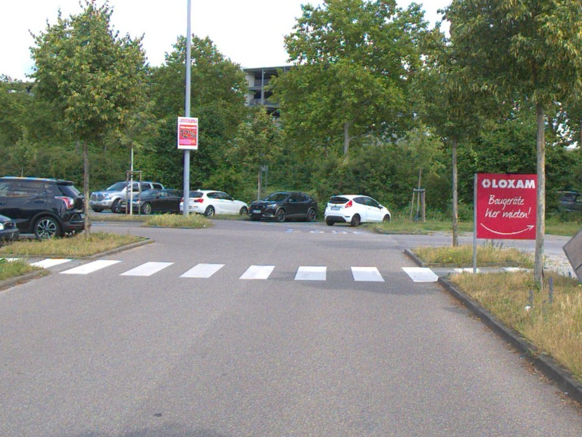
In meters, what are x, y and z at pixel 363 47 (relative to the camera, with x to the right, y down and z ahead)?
(4.99, -11.24, 57.07)

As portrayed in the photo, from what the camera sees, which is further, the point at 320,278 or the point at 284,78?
the point at 284,78

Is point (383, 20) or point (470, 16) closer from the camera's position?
point (470, 16)

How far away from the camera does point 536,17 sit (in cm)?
1073

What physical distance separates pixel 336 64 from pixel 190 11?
2436 cm

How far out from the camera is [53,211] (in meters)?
21.9

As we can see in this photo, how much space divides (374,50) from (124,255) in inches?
1636

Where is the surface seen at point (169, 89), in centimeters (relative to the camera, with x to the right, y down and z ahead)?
(-948, -965, 6591)

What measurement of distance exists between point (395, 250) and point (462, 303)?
9.37m

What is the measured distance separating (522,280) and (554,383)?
5783 millimetres

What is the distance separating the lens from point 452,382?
6.60 metres

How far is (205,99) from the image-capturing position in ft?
238

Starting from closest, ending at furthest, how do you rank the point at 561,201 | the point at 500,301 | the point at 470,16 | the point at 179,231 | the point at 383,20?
the point at 500,301, the point at 470,16, the point at 179,231, the point at 561,201, the point at 383,20

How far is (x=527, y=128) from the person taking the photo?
43358mm

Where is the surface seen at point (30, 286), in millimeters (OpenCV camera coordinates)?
(-3792, 938, 12534)

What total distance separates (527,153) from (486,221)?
30836mm

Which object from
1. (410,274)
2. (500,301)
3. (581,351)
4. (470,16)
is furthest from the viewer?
(410,274)

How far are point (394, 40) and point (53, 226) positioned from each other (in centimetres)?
4304

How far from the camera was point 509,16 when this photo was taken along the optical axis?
10.2m

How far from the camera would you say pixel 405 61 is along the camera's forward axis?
56.7m

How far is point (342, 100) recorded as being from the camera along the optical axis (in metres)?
57.6

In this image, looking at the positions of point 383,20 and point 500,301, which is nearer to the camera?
point 500,301

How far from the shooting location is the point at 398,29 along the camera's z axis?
5864cm
